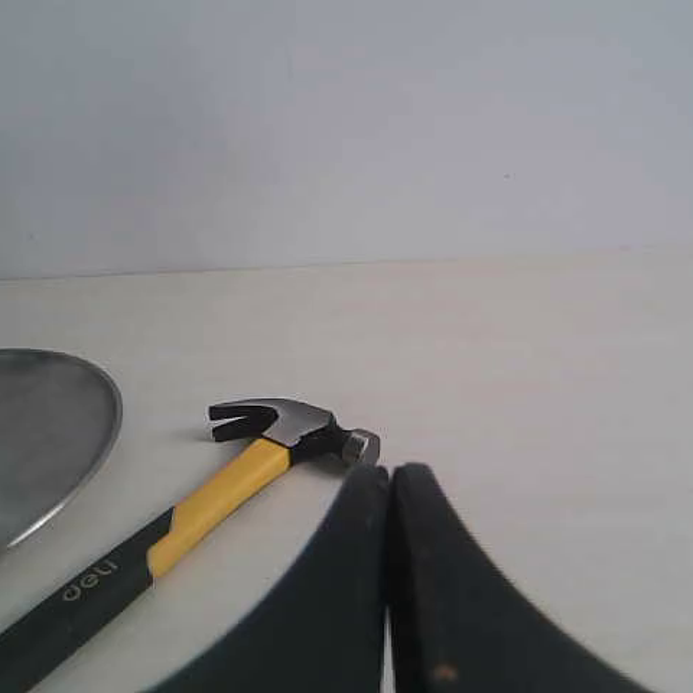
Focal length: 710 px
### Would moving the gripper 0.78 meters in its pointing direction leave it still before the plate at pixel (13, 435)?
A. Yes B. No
B

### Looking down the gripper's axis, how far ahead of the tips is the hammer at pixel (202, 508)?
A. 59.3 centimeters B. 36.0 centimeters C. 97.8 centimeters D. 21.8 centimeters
D

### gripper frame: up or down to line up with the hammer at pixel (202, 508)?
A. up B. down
B

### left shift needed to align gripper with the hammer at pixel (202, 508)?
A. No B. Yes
B

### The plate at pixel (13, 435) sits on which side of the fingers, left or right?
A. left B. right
A

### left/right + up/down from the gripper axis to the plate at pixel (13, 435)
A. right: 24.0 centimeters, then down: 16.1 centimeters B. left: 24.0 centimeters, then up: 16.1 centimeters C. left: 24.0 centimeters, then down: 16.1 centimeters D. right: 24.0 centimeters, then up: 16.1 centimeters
C

